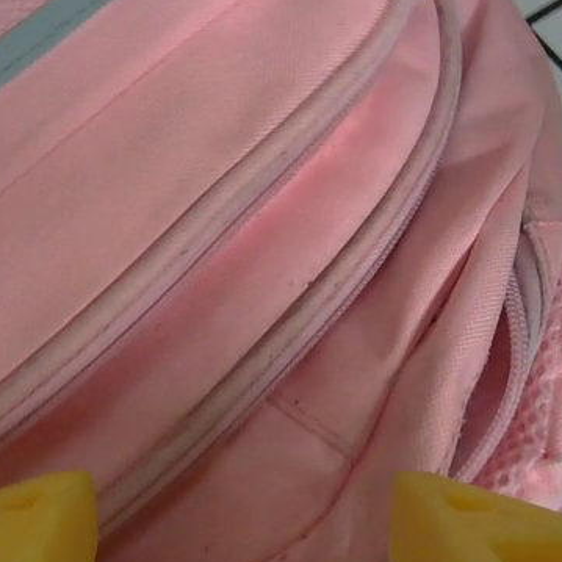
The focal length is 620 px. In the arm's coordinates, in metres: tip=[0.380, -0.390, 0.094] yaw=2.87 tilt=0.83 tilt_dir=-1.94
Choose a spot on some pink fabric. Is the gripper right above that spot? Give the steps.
Pink fabric: pixel (204, 210)
Going straight down, the gripper lands at: (225, 502)
Gap right in the image ≈ -0.006 m
Gap up in the image ≈ 0.053 m
Image right, in the arm's axes = (cos(yaw), sin(yaw)) = (cos(2.87), sin(2.87)) = (-0.963, 0.268)
Image up, in the arm's axes = (-sin(yaw), cos(yaw)) = (-0.268, -0.963)
Move = gap right × image right + gap up × image up = -0.006 × (-0.963, 0.268) + 0.053 × (-0.268, -0.963) = (-0.008, -0.053) m
Goal = tip + move = (0.380, -0.390) + (-0.008, -0.053) = (0.372, -0.443) m
Length of the move = √((-0.008)² + (-0.053)²) = 0.054 m
Lined up (within 0.02 m)? 0.054 ≥ 0.02, so no
